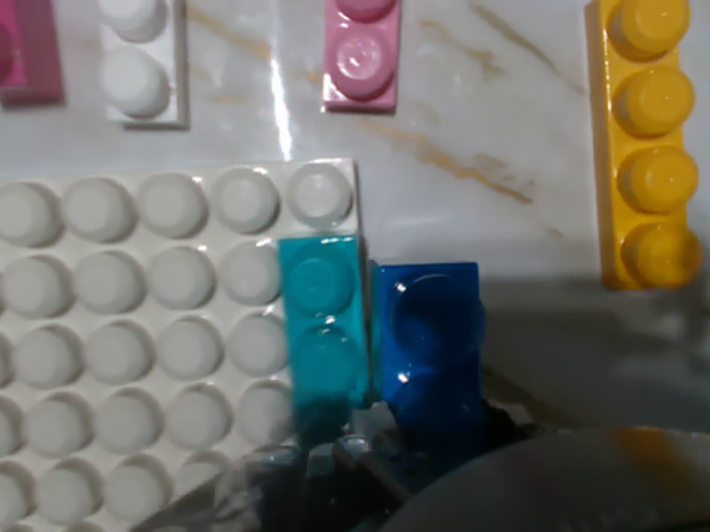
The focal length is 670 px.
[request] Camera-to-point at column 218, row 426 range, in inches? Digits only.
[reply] 11.6
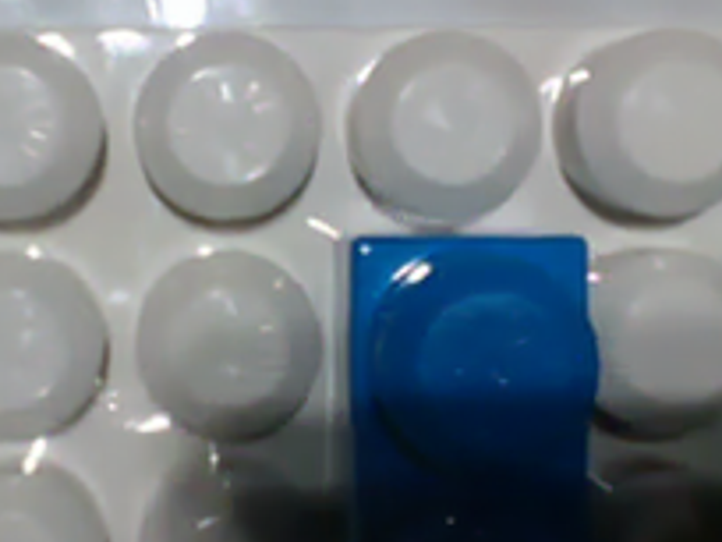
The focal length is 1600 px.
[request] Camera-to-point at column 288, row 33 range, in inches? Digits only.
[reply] 10.0
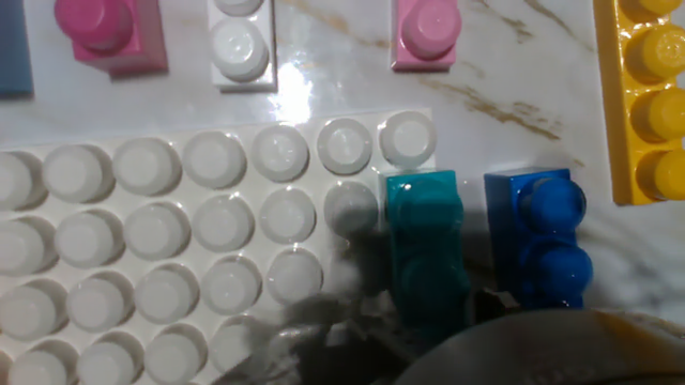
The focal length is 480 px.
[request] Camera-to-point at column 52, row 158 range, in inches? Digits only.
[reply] 8.9
